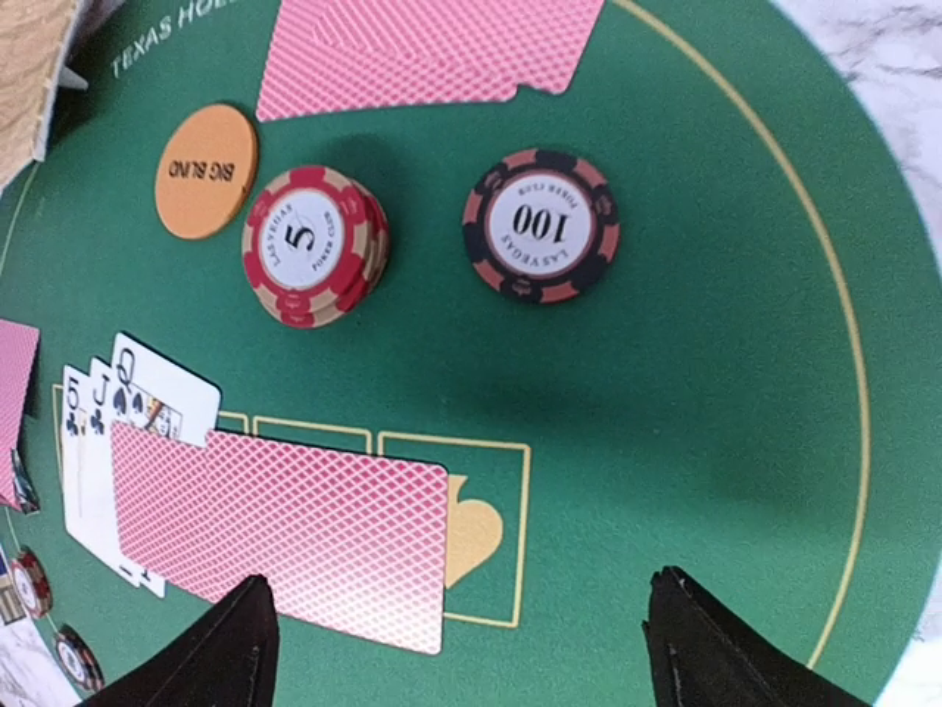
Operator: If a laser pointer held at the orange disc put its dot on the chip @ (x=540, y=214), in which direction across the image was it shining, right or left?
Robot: right
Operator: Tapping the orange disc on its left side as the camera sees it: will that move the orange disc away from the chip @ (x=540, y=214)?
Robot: no
